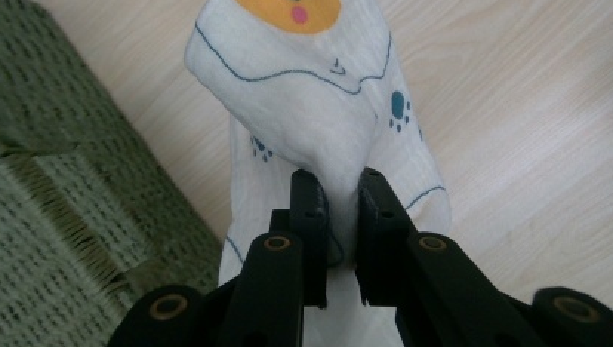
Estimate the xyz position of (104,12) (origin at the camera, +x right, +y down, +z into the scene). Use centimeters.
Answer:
(-16.7, -13.3, 26.3)

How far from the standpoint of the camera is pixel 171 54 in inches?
10.23

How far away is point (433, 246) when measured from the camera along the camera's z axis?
0.071m

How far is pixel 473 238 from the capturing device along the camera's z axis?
9.78 inches

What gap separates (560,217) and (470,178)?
73mm

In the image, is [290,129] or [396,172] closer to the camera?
[290,129]

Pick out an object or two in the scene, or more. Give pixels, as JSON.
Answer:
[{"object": "white cloth", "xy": [326, 114]}]

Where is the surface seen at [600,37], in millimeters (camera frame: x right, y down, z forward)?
(209, -97, 227)

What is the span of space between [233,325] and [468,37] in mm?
260

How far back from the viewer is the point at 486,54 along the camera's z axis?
23.6 centimetres

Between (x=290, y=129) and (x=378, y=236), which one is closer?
(x=378, y=236)

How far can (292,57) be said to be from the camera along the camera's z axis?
106mm

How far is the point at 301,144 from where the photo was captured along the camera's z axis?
0.322ft

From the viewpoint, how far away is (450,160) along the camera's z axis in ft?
0.805

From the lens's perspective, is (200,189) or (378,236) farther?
(200,189)

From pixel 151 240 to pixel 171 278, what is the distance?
2.7 centimetres

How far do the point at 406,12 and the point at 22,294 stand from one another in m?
0.406

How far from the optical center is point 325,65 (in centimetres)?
11.5
